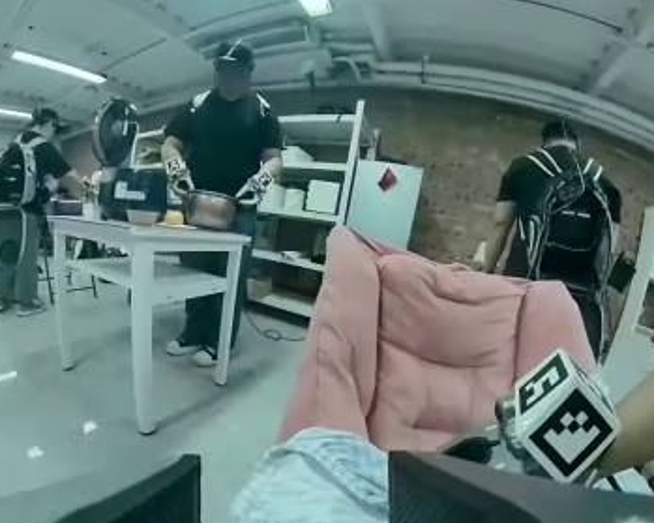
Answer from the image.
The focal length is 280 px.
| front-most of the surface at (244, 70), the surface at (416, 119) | the surface at (244, 70) |
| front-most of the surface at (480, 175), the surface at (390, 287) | the surface at (390, 287) |
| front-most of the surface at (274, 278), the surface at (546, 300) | the surface at (546, 300) |
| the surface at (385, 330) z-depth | 58 cm |
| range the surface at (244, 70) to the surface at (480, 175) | 237 cm |
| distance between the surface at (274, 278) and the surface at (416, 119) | 225 cm |
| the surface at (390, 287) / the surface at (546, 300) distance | 40 cm |
